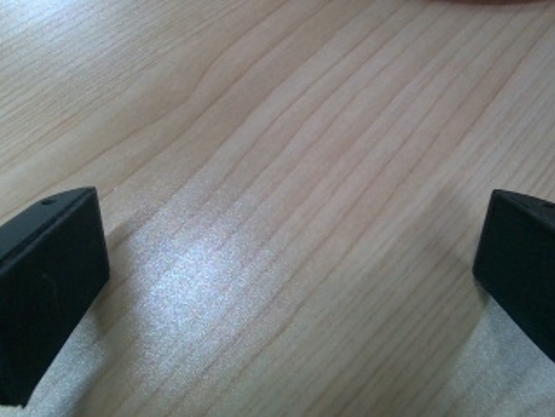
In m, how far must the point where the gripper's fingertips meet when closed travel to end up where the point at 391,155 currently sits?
0.033

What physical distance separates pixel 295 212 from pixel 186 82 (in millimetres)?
57

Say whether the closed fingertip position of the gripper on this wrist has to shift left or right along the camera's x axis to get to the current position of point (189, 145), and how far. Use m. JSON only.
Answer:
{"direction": "left", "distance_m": 0.033}

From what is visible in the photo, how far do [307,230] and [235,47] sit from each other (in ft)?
0.229

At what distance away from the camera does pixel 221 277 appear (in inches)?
3.90

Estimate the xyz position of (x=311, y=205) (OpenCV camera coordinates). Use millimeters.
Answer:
(10, -1, 108)

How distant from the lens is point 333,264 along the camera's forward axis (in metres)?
0.101

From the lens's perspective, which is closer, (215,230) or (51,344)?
(51,344)

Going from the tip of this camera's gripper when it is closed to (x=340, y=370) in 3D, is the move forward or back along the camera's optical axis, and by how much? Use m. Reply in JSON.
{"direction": "back", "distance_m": 0.020}

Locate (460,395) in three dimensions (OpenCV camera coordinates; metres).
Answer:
(0.044, 0.045, 0.090)

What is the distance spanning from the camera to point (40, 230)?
0.066m

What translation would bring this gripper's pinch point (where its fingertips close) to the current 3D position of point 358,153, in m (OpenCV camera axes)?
(0.018, -0.019, 0.003)

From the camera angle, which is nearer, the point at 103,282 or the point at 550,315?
the point at 550,315

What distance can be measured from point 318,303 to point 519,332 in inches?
2.03

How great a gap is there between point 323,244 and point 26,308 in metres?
0.069

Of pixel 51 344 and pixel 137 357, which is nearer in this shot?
pixel 51 344

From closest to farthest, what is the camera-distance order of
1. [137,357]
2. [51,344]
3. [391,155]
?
1. [51,344]
2. [137,357]
3. [391,155]

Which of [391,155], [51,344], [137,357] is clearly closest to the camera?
[51,344]

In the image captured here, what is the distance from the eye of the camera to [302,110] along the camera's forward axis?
12.0cm

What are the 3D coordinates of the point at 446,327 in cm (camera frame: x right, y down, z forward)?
(4.3, 3.0, 9.6)

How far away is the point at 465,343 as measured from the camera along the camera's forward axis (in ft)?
0.312

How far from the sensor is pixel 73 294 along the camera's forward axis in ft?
0.242

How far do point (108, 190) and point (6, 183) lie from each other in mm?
31

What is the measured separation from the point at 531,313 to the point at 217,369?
68 millimetres

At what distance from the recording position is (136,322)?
0.309ft

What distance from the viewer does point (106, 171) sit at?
110 millimetres

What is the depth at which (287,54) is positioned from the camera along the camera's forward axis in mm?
129
